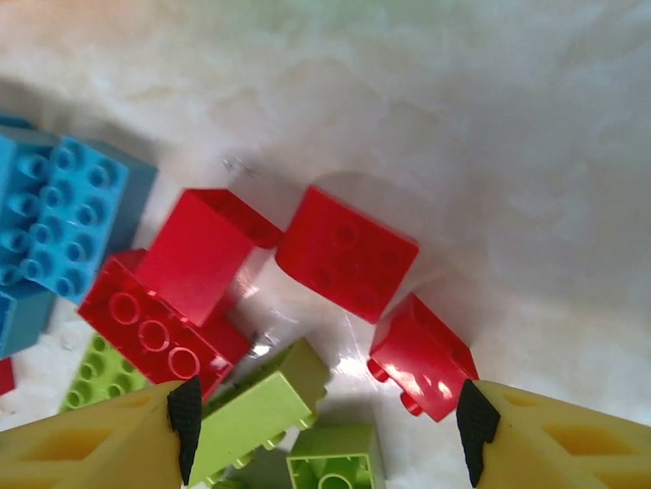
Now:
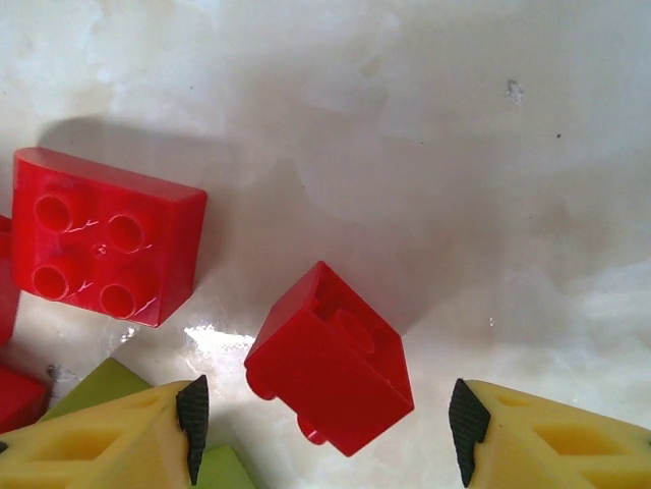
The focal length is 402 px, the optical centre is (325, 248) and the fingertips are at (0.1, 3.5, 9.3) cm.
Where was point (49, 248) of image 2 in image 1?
[331, 257]
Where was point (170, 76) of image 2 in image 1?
[420, 162]
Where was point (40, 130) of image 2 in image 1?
[319, 174]
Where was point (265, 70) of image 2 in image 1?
[486, 176]
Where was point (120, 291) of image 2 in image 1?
[365, 296]
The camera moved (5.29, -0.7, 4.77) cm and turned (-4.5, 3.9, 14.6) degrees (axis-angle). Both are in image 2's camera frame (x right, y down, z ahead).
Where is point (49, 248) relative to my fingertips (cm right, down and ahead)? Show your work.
Same point in image 1: (331, 257)
Lens distortion: small
Corrected for the turn = (331, 257) rotated by (4.5, -3.9, -14.6) degrees = (302, 227)
Shift in x = 302 - 49 = 253 px
Pixels from centre = 302 - 325 = -23 px
Depth = (focal length * move right - pixels from centre * move ahead) / shift = (402 * 5.29 - (-23) * 4.77) / 253 = (2126.58 - (-109.71)) / 253 = 2236.29 / 253 = 8.8 cm
Right of the camera = (x - centre x) * depth / focal length = (49 - 325) * 8.8 / 402 = -6.0 cm
Down from the camera = (y - centre y) * depth / focal length = (248 - 248) * 8.8 / 402 = 0.0 cm
From the fingertips = (right, down, depth) - fingertips = (-6.0, 0.0, 8.8) - (0.1, 3.5, 9.3) = (-6.1, -3.5, -0.5) cm
Is that point where the fingertips would close? no
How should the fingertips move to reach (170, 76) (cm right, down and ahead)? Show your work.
Same point in image 1: (420, 162)
Lens distortion: small
Corrected for the turn = (420, 162) rotated by (4.5, -3.9, -14.6) degrees = (365, 112)
Shift in x = 365 - 170 = 195 px
Pixels from centre = 365 - 325 = 40 px
Depth = (focal length * move right - pixels from centre * move ahead) / shift = (402 * 5.29 - 40 * 4.77) / 195 = (2126.58 - 190.8) / 195 = 1935.78 / 195 = 9.9 cm
Right of the camera = (x - centre x) * depth / focal length = (170 - 325) * 9.9 / 402 = -3.8 cm
Down from the camera = (y - centre y) * depth / focal length = (76 - 248) * 9.9 / 402 = -4.2 cm
From the fingertips = (right, down, depth) - fingertips = (-3.8, -4.2, 9.9) - (0.1, 3.5, 9.3) = (-3.9, -7.7, 0.6) cm
Is that point where the fingertips would close? no
